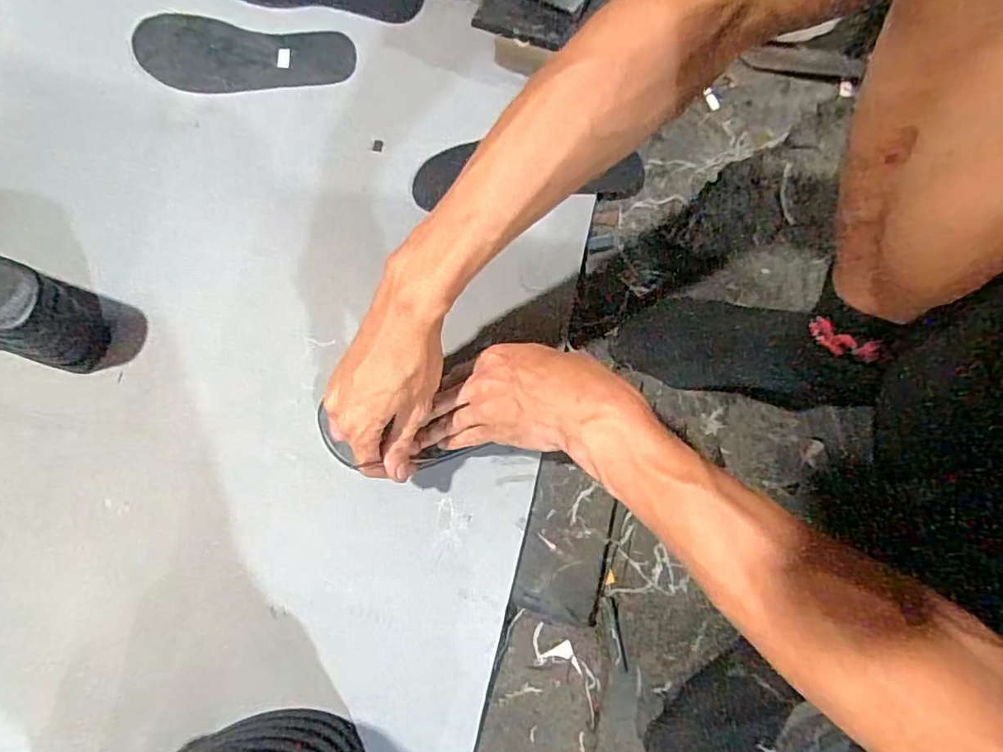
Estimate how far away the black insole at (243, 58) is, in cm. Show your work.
Edges: (131, 45), (353, 72)
Real size ≈ 25.5 cm
Size in the image = √((353 − 131)² + (72 − 45)²) = 224 px
Focal length ≈ 550 px
Distance from the camera = focal length × real size / size in the image = 550 × 25.5 / 224 = 62.6 cm
